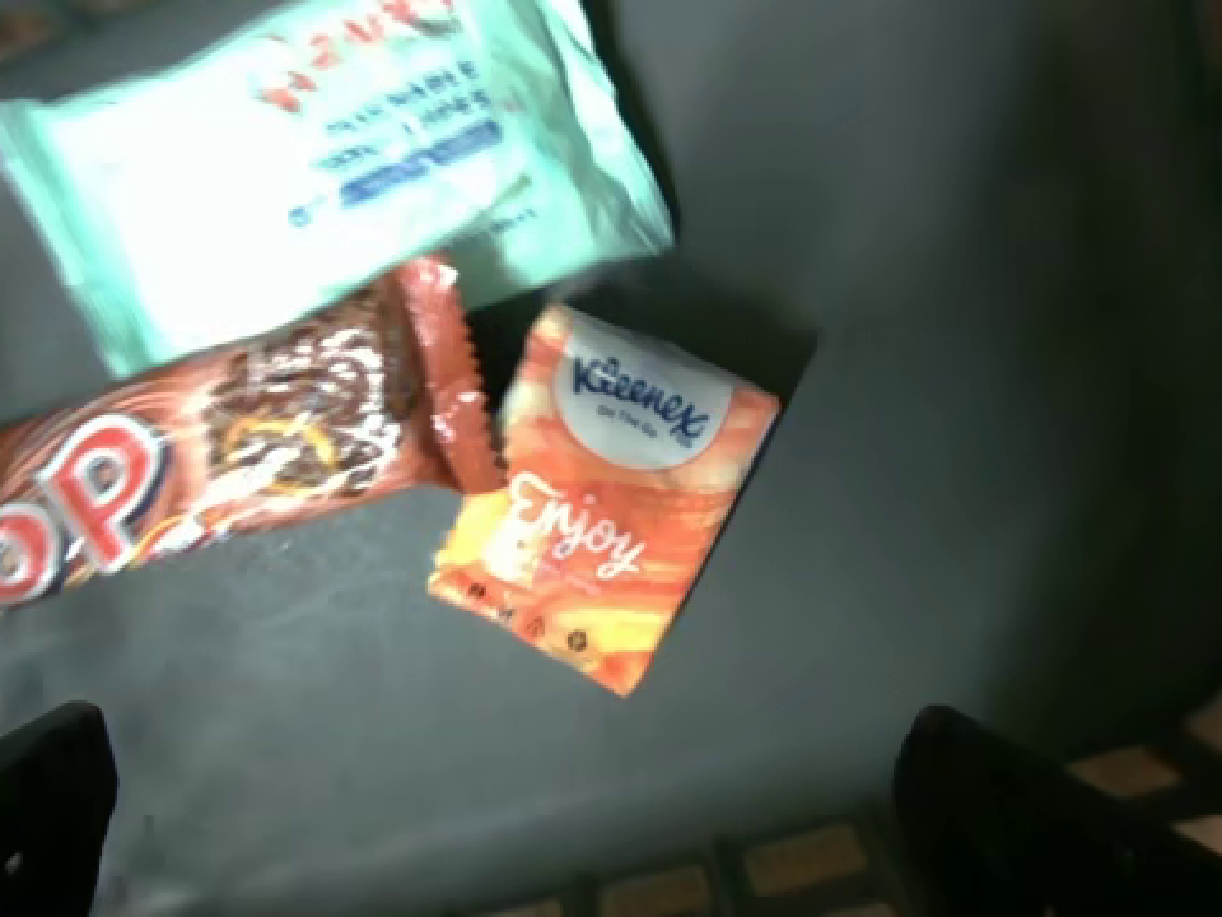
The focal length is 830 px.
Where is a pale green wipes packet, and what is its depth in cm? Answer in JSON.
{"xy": [380, 131], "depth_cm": 17.0}
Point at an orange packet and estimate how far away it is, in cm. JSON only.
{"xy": [635, 429], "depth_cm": 17.2}
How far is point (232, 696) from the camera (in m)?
0.223
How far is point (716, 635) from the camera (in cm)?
20.3
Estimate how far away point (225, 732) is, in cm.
22.5
